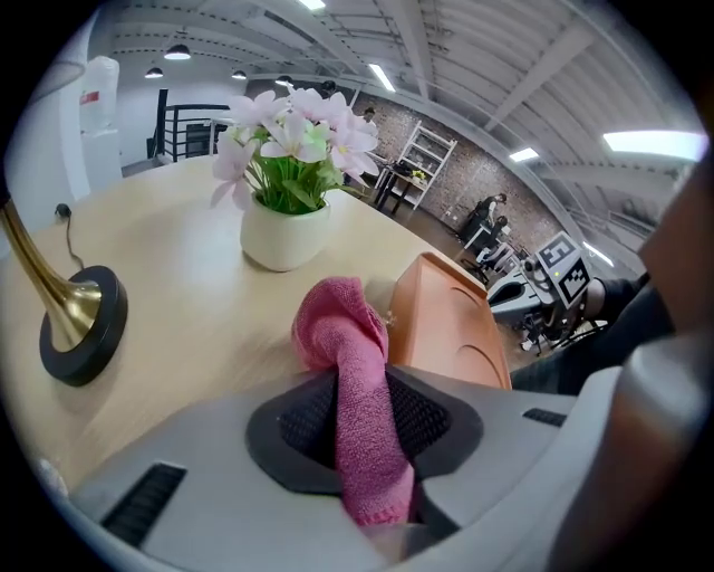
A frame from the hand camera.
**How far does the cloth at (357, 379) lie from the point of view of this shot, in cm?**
Approximately 8.6 centimetres.

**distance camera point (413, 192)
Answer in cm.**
Approximately 404.2 centimetres.

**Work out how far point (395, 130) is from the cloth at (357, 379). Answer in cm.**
Approximately 537.8 centimetres.

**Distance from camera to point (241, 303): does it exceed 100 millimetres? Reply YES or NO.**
YES.

